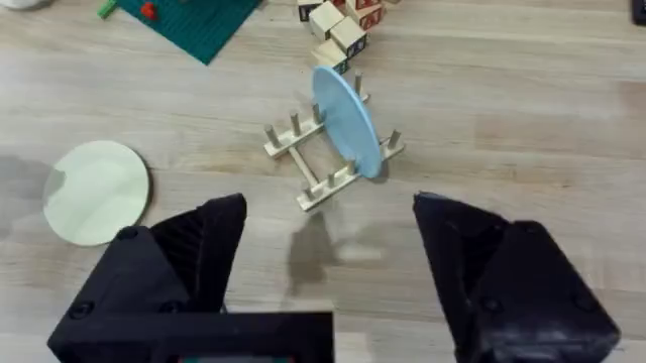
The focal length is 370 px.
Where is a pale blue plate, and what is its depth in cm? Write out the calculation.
Location: (348, 124)
Edges: (326, 66), (368, 177)
Size in the image = √((368 - 326)² + (177 - 66)²) = 119 px
Actual size ≈ 11.0 cm
Depth = focal length · actual size / size in the image = 370 · 11.0 / 119 = 34.2 cm
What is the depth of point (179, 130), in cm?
41.9
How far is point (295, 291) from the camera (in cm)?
37.6
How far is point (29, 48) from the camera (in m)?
0.449
